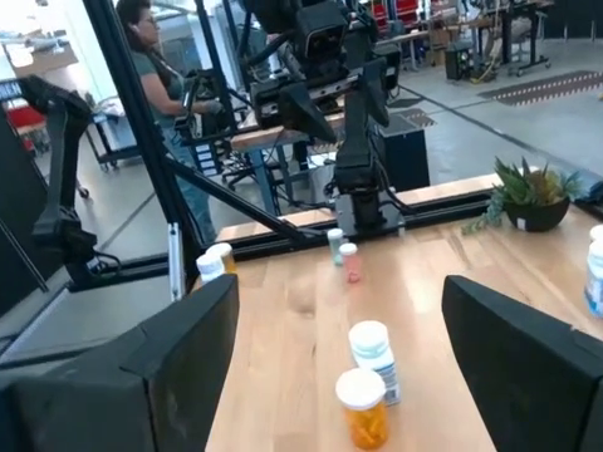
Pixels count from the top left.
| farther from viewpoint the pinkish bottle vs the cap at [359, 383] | the pinkish bottle |
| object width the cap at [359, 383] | 1.8 inches |
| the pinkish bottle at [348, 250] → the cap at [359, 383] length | 10.9 inches |
